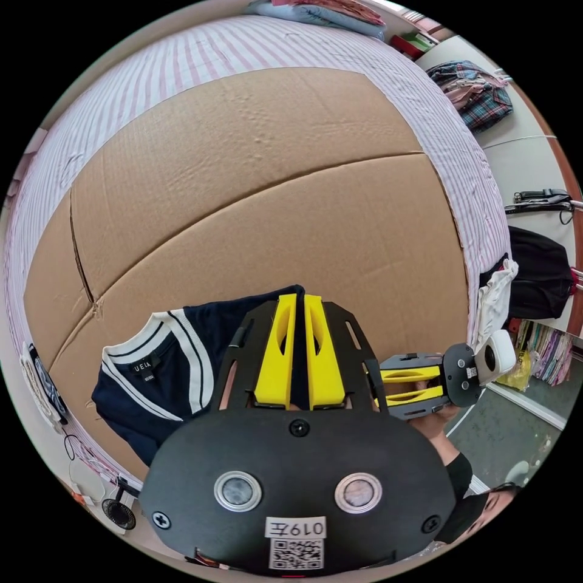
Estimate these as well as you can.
For point (187, 334) and point (410, 304), which is farther from the camera? point (410, 304)
Point (203, 176) — depth in cm? Digits only. 19.1
What is the depth value of point (198, 379) in cm? Digits only. 22.7
